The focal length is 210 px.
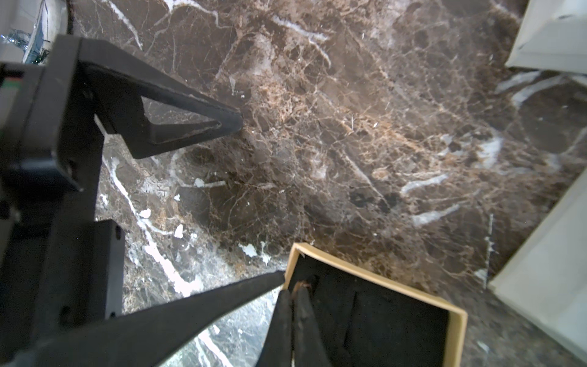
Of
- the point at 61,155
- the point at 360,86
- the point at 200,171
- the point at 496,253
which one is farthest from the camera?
the point at 200,171

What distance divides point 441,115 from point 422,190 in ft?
0.13

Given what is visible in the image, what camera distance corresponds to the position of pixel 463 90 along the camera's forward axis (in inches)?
4.39

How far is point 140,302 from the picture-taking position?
0.546 ft

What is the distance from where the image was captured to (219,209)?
0.15 meters

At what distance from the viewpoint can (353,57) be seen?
0.431 ft

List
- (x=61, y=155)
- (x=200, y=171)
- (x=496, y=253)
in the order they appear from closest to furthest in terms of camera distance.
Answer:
(x=61, y=155)
(x=496, y=253)
(x=200, y=171)

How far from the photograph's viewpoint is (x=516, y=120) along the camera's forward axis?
0.10 m

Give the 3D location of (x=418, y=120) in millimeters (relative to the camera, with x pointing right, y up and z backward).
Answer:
(72, 33, -117)

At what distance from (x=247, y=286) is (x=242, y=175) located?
0.262 ft

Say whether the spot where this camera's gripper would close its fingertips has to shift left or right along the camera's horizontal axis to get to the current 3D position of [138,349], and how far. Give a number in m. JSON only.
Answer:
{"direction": "left", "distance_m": 0.043}

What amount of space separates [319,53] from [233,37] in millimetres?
74

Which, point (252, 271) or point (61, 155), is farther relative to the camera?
point (252, 271)

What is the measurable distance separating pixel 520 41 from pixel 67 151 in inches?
7.76

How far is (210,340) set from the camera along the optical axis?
0.14m

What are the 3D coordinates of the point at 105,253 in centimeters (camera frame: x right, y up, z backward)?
(-8.9, -3.2, -9.8)

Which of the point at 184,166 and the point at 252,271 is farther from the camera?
the point at 184,166

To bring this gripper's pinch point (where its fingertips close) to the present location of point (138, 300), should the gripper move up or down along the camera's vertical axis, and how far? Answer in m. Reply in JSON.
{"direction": "down", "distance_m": 0.039}

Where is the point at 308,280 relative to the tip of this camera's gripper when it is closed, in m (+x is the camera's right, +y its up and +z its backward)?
(0.008, 0.002, -0.013)

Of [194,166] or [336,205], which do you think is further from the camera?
[194,166]

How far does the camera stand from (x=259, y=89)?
15.1cm

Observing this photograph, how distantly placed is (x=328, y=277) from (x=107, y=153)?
0.739ft

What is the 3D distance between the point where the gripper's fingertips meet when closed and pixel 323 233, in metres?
0.04

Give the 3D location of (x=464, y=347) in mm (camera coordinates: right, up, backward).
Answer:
(85, -76, -102)

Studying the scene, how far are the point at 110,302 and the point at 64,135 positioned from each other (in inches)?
2.69

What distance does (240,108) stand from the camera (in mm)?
154

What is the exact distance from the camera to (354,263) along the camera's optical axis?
4.74 inches
